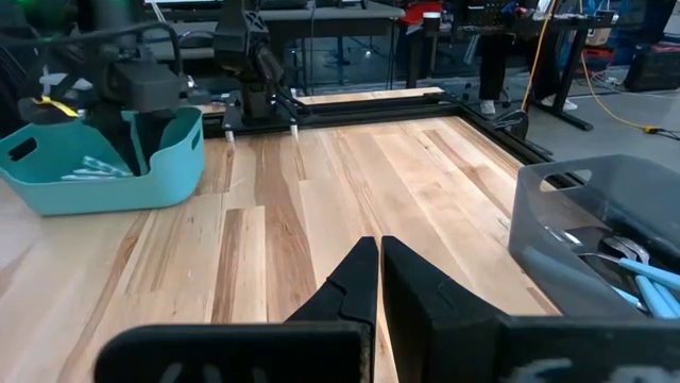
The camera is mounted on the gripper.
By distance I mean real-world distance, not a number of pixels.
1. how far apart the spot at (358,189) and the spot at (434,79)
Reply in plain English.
The estimated distance from the spot at (434,79) to the spot at (358,189) is 3.504 metres.
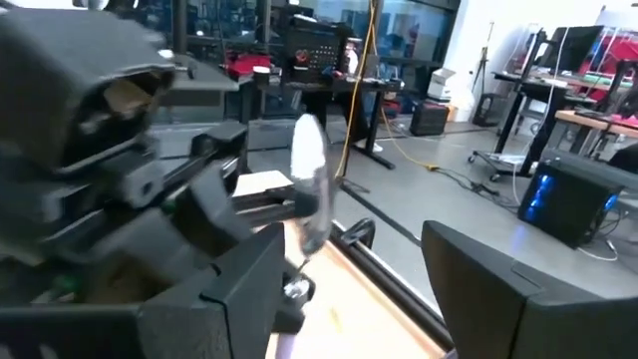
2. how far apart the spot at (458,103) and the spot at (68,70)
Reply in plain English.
The estimated distance from the spot at (68,70) to the spot at (458,103) is 5.805 metres.
